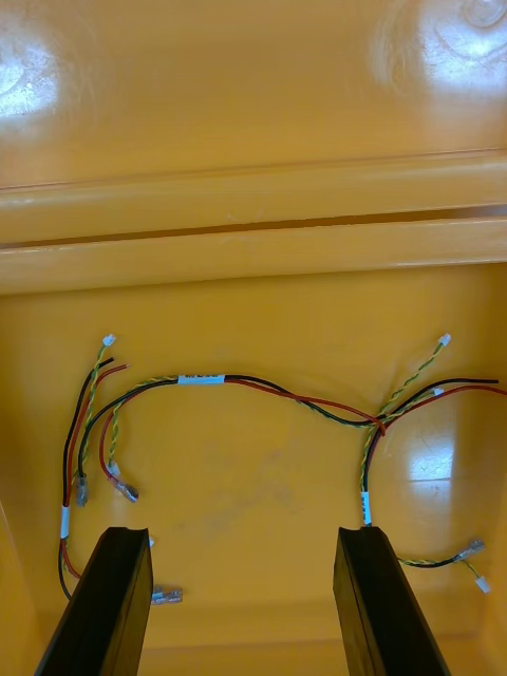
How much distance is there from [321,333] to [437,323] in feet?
0.20

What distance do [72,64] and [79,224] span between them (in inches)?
3.51

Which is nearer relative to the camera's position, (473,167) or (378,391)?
(473,167)

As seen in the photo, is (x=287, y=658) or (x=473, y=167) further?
(x=287, y=658)

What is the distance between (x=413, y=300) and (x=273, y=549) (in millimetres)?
173

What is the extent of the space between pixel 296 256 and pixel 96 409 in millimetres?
145

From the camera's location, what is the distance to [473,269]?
203 millimetres

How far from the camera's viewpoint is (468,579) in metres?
0.27

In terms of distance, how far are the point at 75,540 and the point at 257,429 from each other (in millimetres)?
135

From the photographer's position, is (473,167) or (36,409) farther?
(36,409)

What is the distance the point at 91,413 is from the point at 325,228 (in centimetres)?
16.0

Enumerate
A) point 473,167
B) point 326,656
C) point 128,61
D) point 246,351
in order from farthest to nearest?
1. point 326,656
2. point 246,351
3. point 128,61
4. point 473,167

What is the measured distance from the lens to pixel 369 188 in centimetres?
12.9

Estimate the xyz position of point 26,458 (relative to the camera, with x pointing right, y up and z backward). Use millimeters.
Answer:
(-123, -69, -234)

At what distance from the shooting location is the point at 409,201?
0.429 feet

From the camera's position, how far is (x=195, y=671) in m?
0.28

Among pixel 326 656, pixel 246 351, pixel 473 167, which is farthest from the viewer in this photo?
pixel 326 656

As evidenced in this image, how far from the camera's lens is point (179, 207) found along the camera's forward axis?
130 mm

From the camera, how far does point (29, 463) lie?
23.5cm

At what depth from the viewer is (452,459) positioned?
24.0cm

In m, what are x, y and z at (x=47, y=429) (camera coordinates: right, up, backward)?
(-0.109, -0.050, -0.228)

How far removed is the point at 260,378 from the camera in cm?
22.0

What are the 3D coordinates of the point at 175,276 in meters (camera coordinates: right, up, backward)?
(-0.023, 0.020, -0.137)
